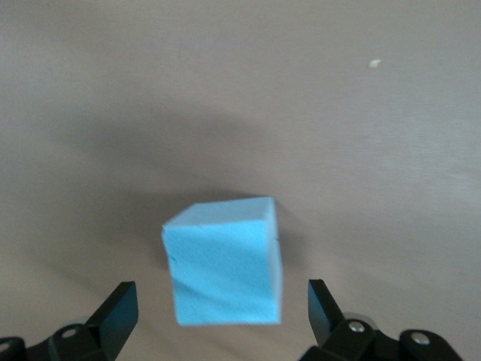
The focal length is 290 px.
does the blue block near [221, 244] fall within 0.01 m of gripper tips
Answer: no
